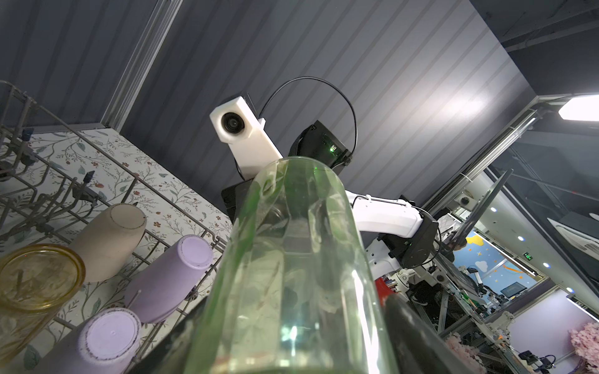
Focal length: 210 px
For 'the gripper does not have the smaller-looking lilac cup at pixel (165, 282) on its ___ side' to be inaccurate in the camera view, which word goes in the blank, left or right?
Answer: Left
Right or left: which direction should I push the smaller-looking lilac cup to close its gap with the photo's centre line?
Answer: Right
If the wrist camera were remounted upside down, on which side of the beige plastic tumbler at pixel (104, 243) would the gripper show up in its photos, right or left?
Answer: Left
